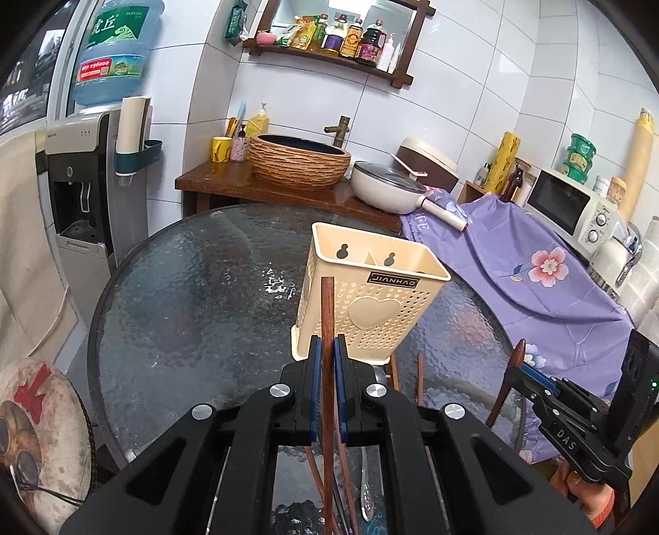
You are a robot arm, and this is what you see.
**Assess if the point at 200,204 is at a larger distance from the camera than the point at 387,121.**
no

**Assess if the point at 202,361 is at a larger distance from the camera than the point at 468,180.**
no

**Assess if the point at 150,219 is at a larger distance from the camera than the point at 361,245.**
yes

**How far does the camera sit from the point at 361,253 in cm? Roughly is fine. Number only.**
29

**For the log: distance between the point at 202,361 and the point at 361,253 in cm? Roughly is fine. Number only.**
23

